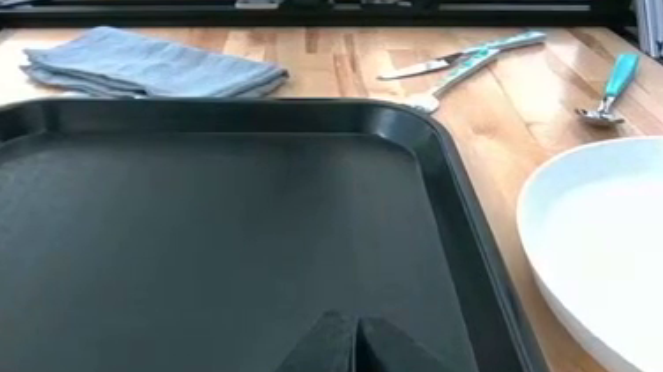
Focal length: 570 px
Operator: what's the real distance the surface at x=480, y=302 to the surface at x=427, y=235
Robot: about 6.9 cm
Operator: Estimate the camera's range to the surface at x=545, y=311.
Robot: about 27.9 cm
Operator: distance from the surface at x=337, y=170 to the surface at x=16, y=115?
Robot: about 24.2 cm
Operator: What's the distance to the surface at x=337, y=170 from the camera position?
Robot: about 38.7 cm
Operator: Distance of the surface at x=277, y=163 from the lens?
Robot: about 39.2 cm
